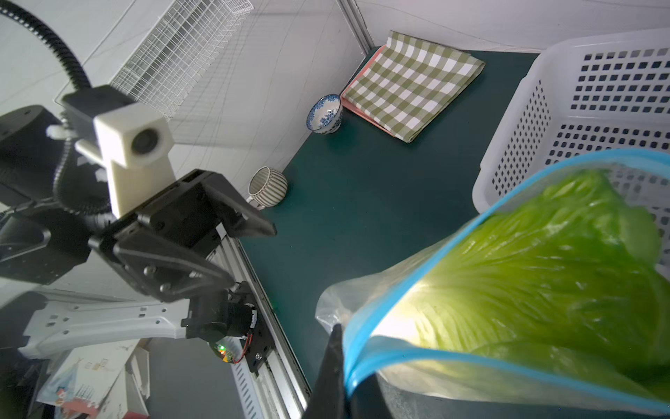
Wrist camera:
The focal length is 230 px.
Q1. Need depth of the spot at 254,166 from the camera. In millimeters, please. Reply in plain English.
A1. From the viewpoint of this photo, the spot at 254,166 is 742 millimeters away.

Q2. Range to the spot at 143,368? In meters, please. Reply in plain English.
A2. Along the camera's viewing axis, the spot at 143,368 is 0.691 meters out.

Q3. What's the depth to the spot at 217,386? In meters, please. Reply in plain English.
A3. Looking through the camera, the spot at 217,386 is about 0.523 meters away.

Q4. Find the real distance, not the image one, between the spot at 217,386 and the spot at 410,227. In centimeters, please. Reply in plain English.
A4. The straight-line distance between the spot at 217,386 and the spot at 410,227 is 53.4 centimeters.

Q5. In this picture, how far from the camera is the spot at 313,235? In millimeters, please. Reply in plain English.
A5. Seen from the camera, the spot at 313,235 lies at a depth of 568 millimeters.

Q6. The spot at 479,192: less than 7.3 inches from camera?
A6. Nope.

